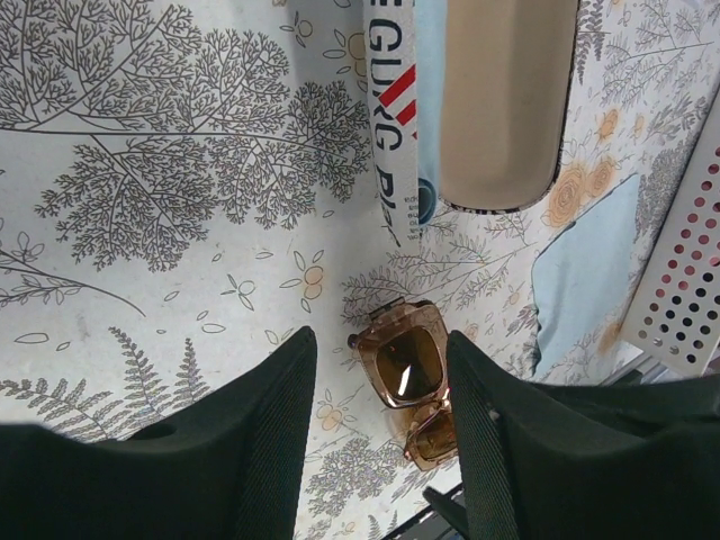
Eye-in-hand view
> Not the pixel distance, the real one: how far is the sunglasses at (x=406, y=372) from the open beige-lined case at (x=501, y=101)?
13.3 centimetres.
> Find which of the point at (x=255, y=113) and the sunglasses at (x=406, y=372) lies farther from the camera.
The sunglasses at (x=406, y=372).
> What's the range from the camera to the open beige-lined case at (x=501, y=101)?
20.9 centimetres.
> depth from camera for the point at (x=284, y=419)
9.8 centimetres.
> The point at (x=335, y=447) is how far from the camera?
27.4 centimetres.
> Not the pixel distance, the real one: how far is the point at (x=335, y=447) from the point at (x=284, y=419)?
19.0 centimetres.
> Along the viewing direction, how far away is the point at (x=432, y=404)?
25.8 centimetres.
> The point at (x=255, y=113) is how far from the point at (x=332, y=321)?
10.4 centimetres.
